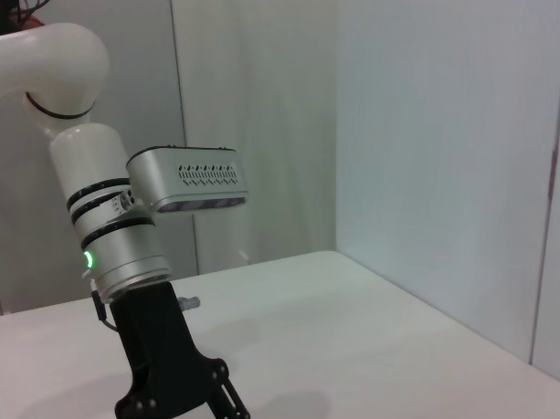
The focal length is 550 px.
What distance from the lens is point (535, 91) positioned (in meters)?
0.523

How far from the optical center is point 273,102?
1.349 meters

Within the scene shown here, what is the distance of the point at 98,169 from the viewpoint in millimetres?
402

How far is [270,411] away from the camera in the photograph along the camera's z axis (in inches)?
20.06

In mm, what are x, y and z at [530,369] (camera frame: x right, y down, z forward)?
(253, 161, 562)

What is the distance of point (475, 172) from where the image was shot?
1.983 ft

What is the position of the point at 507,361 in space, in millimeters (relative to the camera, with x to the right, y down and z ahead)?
(236, 158, 577)

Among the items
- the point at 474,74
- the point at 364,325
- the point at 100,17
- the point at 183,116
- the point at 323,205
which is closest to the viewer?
the point at 474,74

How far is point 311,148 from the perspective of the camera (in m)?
1.230

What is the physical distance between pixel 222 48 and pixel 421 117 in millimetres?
1001

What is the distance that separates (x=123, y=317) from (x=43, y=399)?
0.761 ft

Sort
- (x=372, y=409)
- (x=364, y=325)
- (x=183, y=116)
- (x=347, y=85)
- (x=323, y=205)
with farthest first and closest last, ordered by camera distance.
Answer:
(x=183, y=116), (x=323, y=205), (x=347, y=85), (x=364, y=325), (x=372, y=409)

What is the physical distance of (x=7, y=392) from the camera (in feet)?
1.814

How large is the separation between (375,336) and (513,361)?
0.477 feet

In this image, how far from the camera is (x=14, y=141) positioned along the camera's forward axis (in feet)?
5.295

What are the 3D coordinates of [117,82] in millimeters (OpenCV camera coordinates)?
(-500, -391, 1718)

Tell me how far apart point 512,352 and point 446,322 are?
87 millimetres

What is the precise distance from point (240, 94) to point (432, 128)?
91.7 cm

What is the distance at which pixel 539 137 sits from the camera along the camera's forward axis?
0.526m

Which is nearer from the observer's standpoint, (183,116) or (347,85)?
(347,85)

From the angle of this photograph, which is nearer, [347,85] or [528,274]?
[528,274]

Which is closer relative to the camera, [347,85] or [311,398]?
[311,398]

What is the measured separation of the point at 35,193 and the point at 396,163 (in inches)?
51.30
